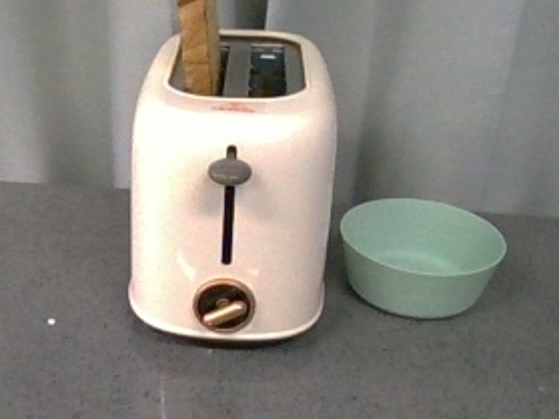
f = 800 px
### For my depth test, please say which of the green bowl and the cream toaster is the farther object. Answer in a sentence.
The green bowl is the farther one.

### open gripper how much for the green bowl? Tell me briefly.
About 110 mm across.

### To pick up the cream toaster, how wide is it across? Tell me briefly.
Probably around 122 mm.

